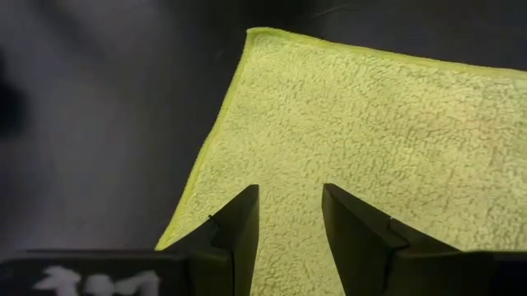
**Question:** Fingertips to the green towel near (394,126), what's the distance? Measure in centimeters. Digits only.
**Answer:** 6.4

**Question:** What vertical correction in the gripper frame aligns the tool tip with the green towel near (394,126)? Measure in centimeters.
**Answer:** 2.1 up

